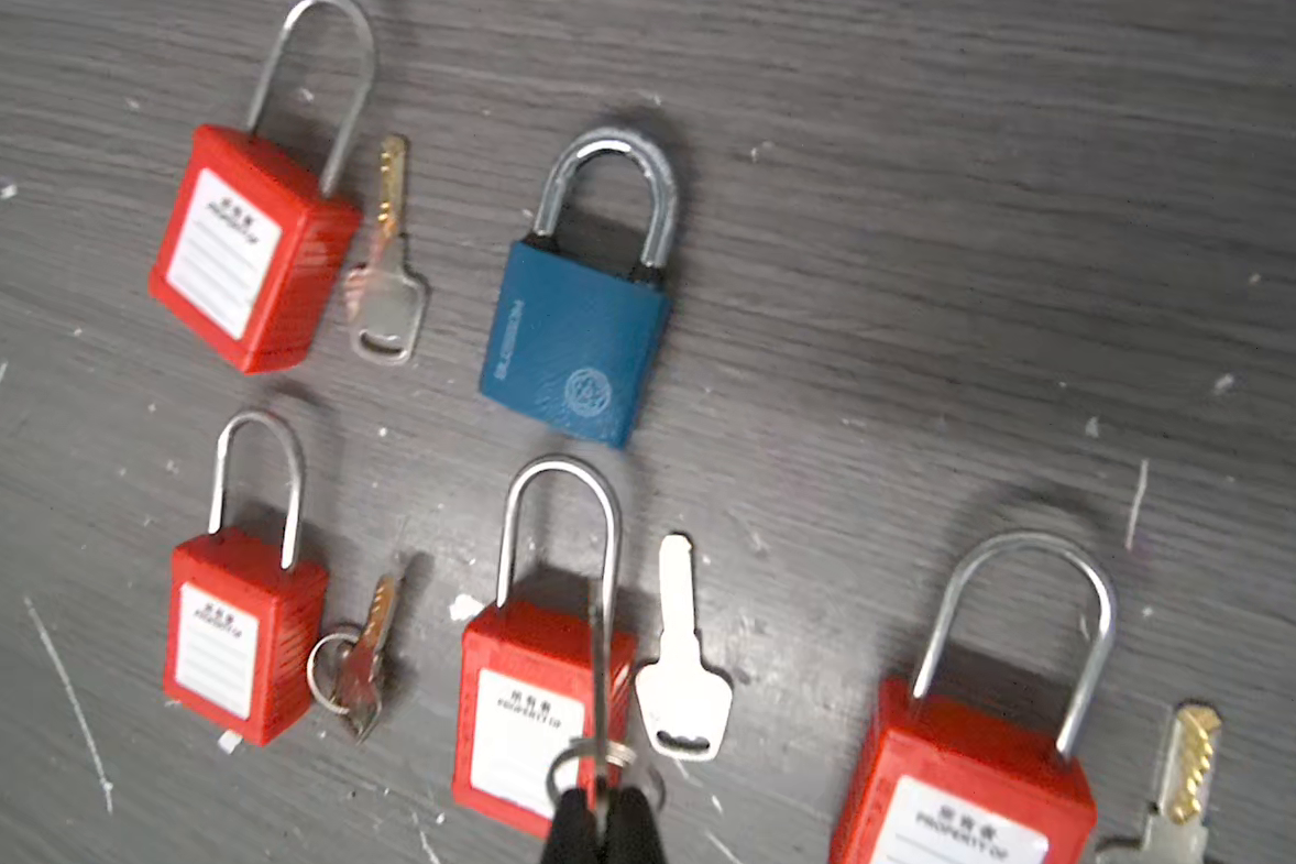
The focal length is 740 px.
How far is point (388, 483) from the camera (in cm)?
20.1
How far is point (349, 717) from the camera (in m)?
0.212
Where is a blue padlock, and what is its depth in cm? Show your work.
Location: (575, 341)
Edge pixels: (510, 253), (672, 305)
Apparent size = √((672 − 510)² + (305 − 253)²) = 170 px
Actual size ≈ 3.7 cm
Distance from the camera = focal length × actual size ÷ apparent size = 740 × 3.7 ÷ 170 = 16.1 cm
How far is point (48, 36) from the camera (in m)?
0.218
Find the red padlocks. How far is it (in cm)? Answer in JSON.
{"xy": [964, 729], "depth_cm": 14.7}
